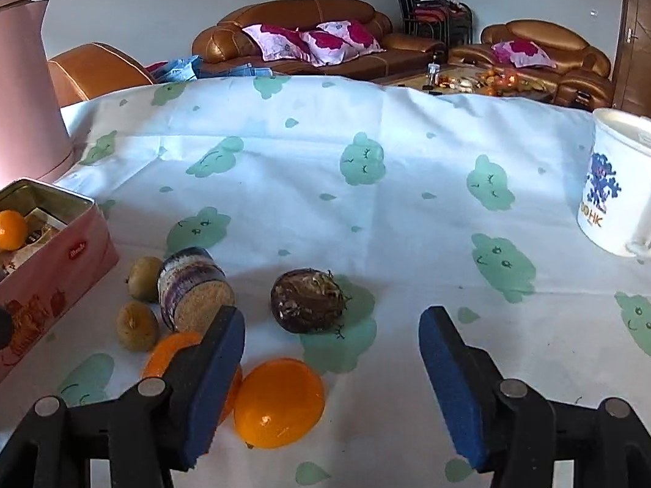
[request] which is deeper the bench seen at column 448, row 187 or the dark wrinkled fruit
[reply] The bench.
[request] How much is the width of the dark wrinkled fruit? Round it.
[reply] Approx. 0.04 m.
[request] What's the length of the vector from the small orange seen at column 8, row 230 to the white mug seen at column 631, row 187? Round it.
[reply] Approx. 0.49 m.
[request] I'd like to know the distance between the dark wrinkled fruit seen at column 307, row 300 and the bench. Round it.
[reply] Approx. 0.19 m.
